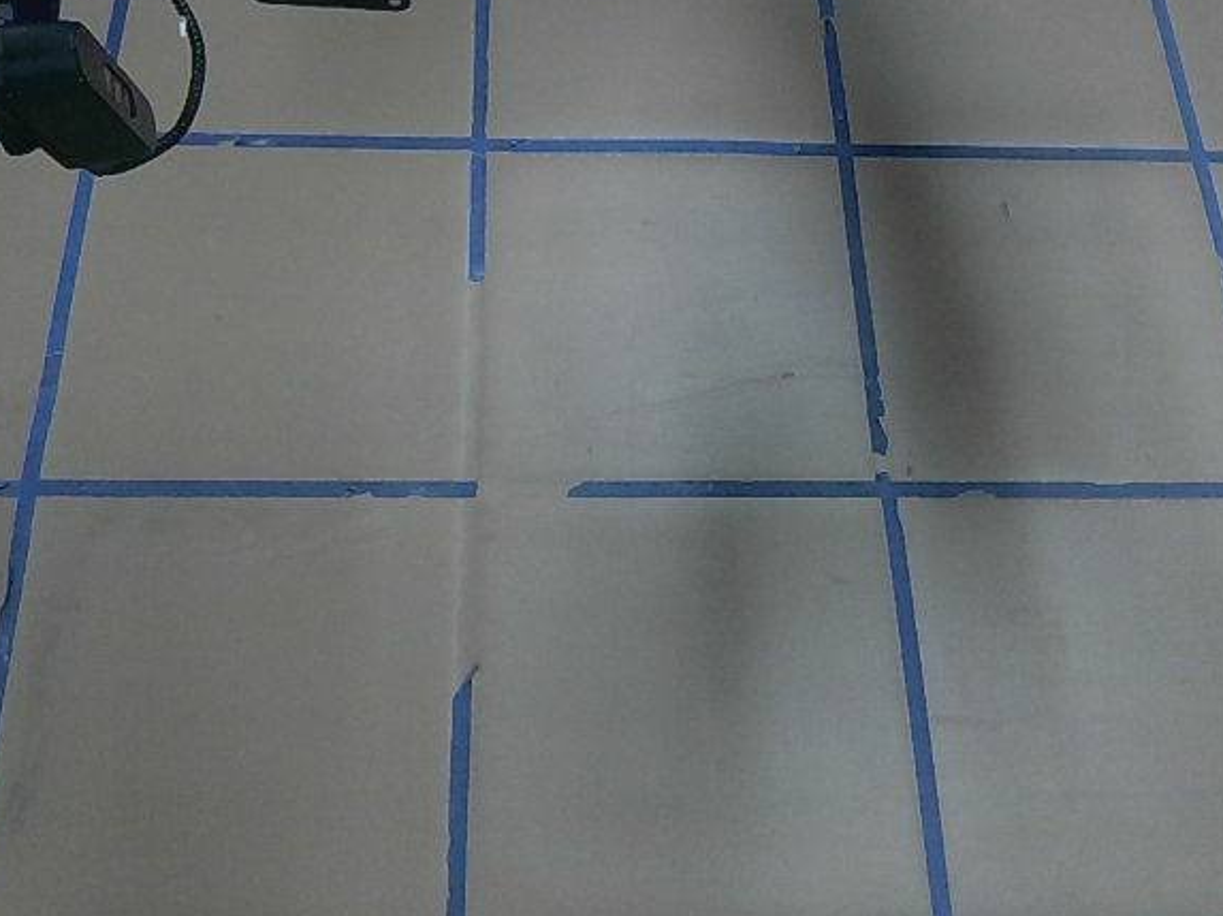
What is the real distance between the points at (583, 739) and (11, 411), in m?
0.38
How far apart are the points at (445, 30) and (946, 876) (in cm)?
60.4
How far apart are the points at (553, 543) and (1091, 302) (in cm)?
37.5
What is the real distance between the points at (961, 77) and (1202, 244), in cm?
19.2
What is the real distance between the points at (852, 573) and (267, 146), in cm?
45.2
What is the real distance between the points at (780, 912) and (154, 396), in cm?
44.7
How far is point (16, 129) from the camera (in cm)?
46.6
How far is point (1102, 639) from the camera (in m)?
0.83
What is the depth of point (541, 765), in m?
0.78
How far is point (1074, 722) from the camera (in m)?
0.80
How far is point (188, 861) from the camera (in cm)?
74.5
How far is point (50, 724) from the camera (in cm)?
77.7
